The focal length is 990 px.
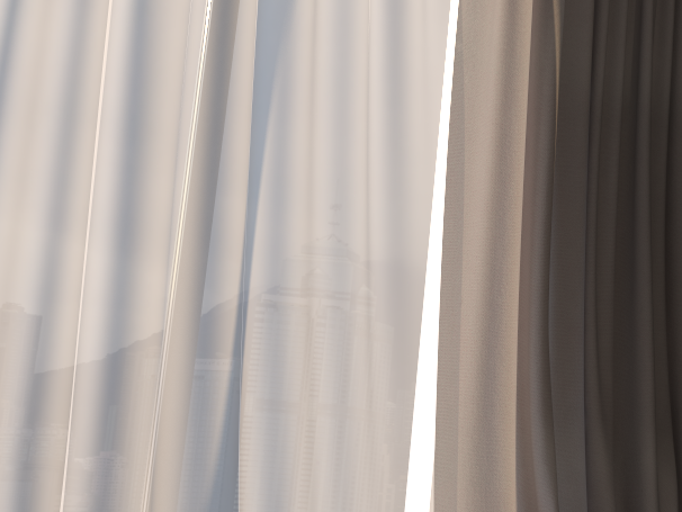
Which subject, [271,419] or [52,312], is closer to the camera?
[52,312]

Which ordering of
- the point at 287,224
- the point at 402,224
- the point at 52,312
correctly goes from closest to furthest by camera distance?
the point at 52,312 < the point at 287,224 < the point at 402,224

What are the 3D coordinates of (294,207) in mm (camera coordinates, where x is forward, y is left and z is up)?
(2553, 115, 123)

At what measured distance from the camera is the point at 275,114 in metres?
2.58

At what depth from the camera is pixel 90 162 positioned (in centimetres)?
230

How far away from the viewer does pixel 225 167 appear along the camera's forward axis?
96.8 inches

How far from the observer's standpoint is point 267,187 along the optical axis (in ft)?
8.47

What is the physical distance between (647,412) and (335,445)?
37.0 inches

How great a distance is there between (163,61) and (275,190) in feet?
1.39

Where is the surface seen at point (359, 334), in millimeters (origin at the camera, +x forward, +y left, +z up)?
(2635, -51, -205)

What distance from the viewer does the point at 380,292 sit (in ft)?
8.95

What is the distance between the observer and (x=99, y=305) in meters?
2.41

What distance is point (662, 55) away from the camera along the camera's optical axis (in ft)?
10.3

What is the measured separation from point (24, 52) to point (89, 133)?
8.5 inches

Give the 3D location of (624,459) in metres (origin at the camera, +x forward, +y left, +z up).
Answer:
(2.94, -0.85, -0.62)

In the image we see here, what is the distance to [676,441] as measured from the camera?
9.88ft

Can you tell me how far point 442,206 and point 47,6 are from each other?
3.70ft

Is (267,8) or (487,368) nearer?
(267,8)

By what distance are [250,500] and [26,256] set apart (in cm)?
80

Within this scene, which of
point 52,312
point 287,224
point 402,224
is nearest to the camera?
point 52,312

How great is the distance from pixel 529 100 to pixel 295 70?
2.50ft

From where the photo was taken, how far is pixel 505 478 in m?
2.71
